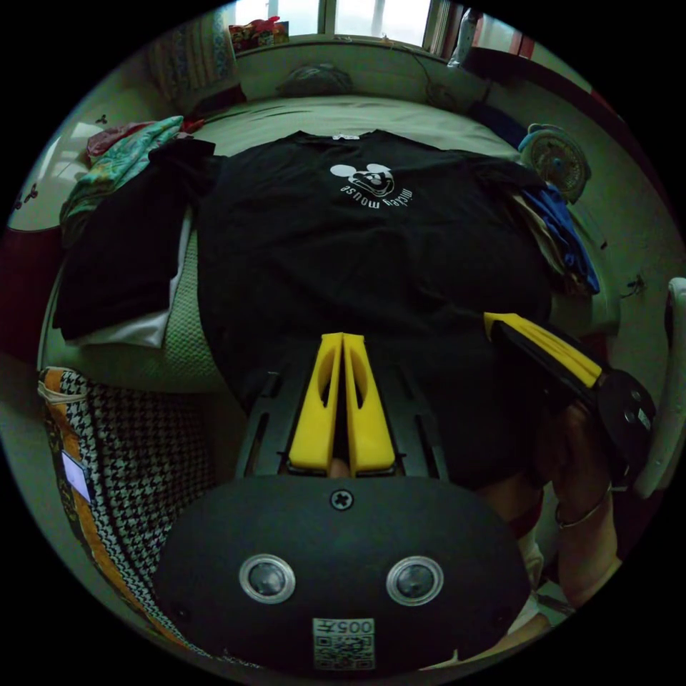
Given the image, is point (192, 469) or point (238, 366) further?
point (192, 469)

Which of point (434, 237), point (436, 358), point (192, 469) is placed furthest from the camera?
point (192, 469)

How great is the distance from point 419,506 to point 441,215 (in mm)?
375

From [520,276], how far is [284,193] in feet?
1.35

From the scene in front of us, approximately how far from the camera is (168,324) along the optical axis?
215mm

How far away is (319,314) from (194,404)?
2.131 feet

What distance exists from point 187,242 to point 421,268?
0.36 metres

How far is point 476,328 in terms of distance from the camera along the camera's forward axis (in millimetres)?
224

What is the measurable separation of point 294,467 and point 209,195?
422mm

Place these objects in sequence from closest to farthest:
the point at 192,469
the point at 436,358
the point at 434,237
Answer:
the point at 436,358, the point at 434,237, the point at 192,469

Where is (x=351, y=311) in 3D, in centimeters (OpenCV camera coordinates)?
(0.6, -4.3, 22.7)

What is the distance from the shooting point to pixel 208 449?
0.57m

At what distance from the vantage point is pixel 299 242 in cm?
23.9

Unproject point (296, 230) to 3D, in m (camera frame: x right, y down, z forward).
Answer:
(-0.069, -0.164, 0.243)

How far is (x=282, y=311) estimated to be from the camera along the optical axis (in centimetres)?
22.2

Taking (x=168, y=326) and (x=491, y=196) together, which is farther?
(x=491, y=196)

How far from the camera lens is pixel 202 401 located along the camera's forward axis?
60.9 cm

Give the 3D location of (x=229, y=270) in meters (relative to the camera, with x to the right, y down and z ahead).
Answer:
(-0.156, -0.104, 0.225)

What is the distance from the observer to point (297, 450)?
6.4 centimetres

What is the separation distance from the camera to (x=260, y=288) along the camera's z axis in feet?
0.74

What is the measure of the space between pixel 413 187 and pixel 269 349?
0.37m

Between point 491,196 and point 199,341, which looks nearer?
point 199,341

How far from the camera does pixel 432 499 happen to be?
4.5cm
